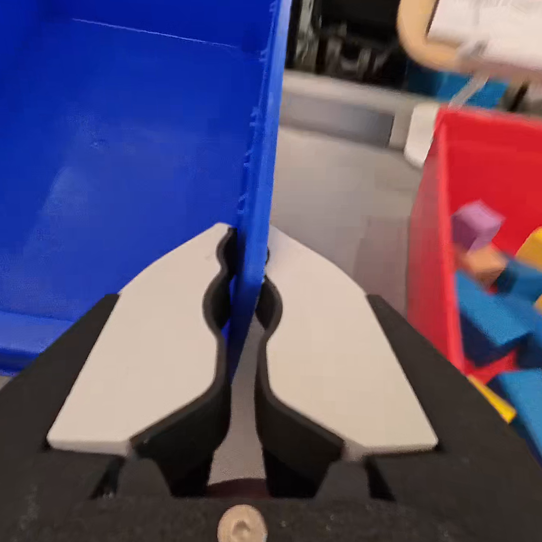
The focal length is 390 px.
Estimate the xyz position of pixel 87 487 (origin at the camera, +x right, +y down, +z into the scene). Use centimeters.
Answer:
(-2.7, 3.1, 5.7)

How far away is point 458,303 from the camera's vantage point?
0.282 metres

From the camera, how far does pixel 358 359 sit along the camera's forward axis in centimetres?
8.0

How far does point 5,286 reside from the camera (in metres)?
0.190

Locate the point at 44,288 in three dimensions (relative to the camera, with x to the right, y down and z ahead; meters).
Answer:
(-0.115, 0.009, 0.193)

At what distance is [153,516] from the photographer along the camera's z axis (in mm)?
51

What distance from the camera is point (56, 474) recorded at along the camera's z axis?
0.058 m

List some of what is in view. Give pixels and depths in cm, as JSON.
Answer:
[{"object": "red bin", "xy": [540, 176], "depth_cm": 34.5}]

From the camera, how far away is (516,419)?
0.771 ft

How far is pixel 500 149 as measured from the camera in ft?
1.107

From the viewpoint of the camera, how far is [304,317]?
89 mm
